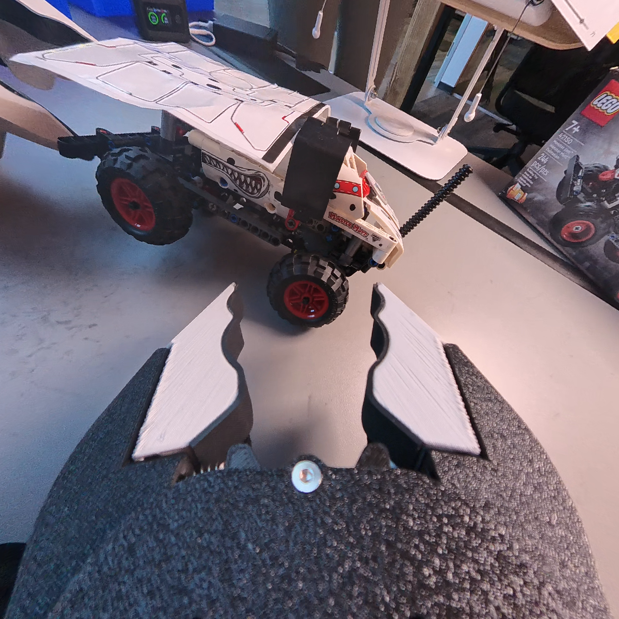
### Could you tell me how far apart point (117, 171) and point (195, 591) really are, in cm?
18.8 centimetres

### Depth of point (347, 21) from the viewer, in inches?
27.3 inches

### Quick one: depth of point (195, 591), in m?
0.038 metres

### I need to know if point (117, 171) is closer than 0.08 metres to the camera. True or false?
false

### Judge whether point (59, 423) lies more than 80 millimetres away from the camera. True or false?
true

